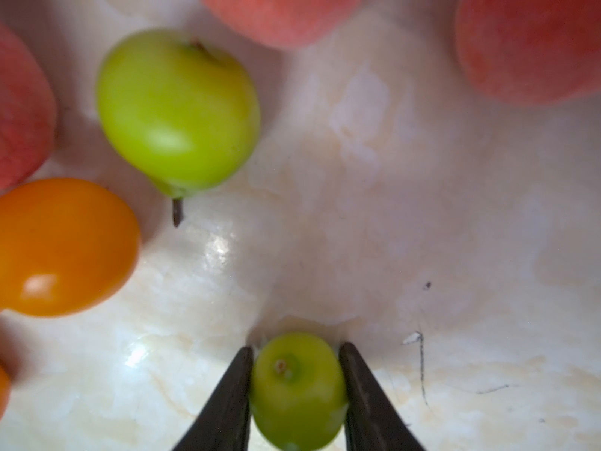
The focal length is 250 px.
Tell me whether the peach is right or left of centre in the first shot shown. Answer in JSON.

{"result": "left"}

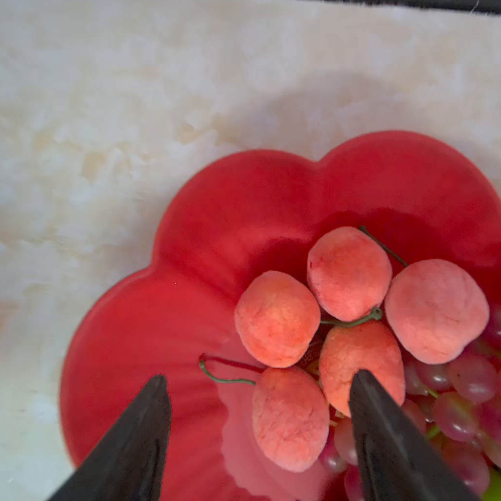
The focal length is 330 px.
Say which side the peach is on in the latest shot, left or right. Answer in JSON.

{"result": "right"}

